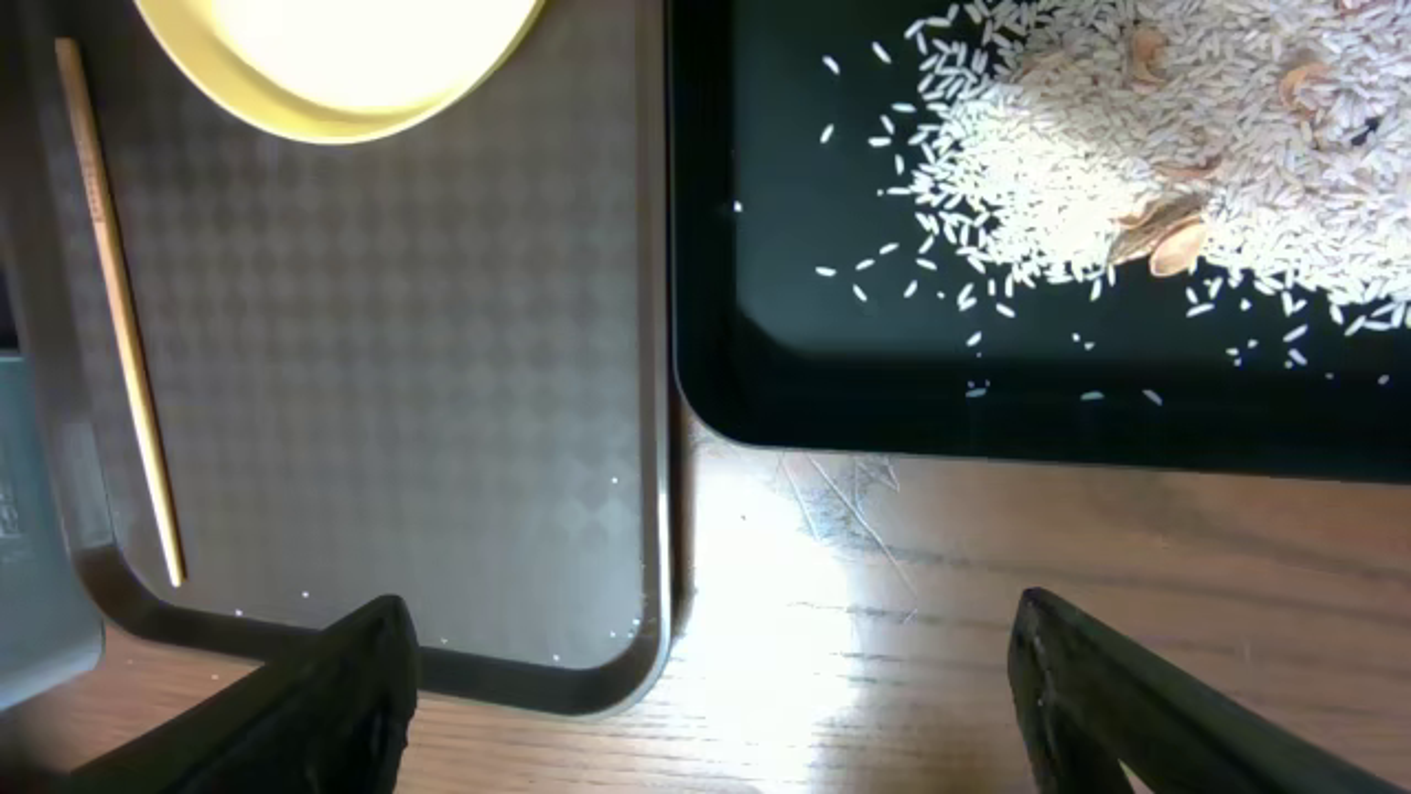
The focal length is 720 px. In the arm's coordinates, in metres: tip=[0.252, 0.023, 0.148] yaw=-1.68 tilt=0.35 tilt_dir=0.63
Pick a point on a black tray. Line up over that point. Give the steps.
Black tray: pixel (810, 367)
Spot straight below the gripper: (800, 442)
Offset right in the picture ≈ -0.001 m
Offset up in the picture ≈ 0.018 m
Picture right, in the arm's axes = (cos(yaw), sin(yaw)) = (cos(-1.68), sin(-1.68)) = (-0.109, -0.994)
Picture up, in the arm's axes = (-sin(yaw), cos(yaw)) = (0.994, -0.109)
Move = offset right × picture right + offset up × picture up = -0.001 × (-0.109, -0.994) + 0.018 × (0.994, -0.109) = (0.018, -0.001) m
Target = tip + move = (0.252, 0.023) + (0.018, -0.001) = (0.270, 0.022) m
Distance to move = √(0.018² + (-0.001)²) = 0.018 m
Lined up already (within 0.02 m)? 0.018 < 0.02, so yes
